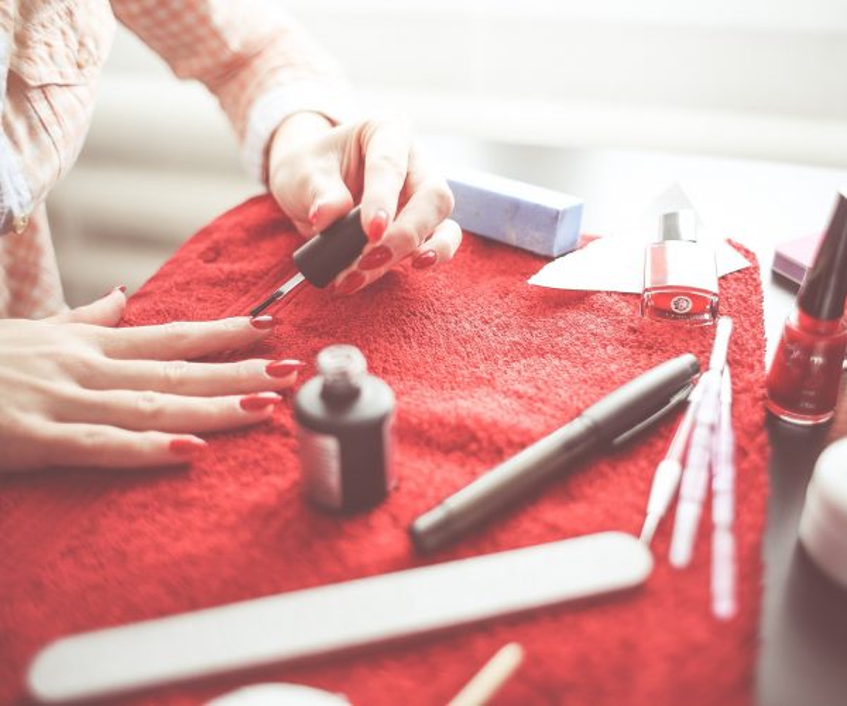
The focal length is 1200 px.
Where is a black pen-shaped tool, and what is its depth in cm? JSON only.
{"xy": [559, 452], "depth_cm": 40.3}
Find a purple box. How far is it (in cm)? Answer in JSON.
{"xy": [517, 212], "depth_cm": 53.2}
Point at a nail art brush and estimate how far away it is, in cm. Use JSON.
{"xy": [723, 507], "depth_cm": 38.7}
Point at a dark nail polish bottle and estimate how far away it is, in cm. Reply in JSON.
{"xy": [345, 432], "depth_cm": 37.1}
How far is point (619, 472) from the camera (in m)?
0.407
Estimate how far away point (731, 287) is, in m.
0.505
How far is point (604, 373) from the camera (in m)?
0.450
